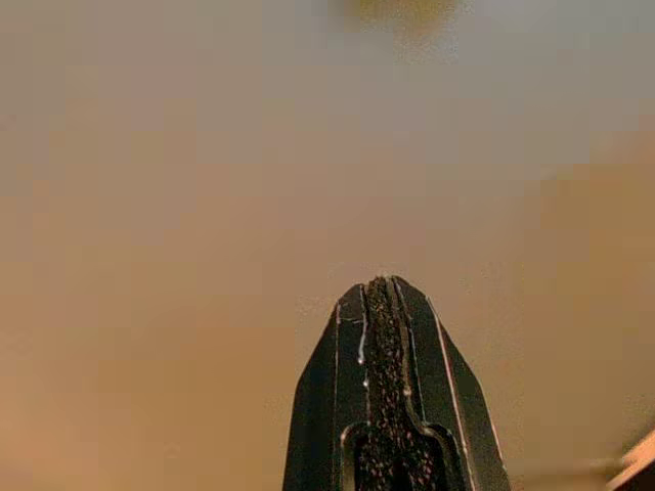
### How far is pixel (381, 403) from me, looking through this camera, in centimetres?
7.0 centimetres

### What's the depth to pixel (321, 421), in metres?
0.068 metres

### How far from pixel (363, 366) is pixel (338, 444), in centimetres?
1.5 centimetres

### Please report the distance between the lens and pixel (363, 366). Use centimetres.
7.6 centimetres

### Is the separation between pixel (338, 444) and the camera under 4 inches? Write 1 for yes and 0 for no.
1

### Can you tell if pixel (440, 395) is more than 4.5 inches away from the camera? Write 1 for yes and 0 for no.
0

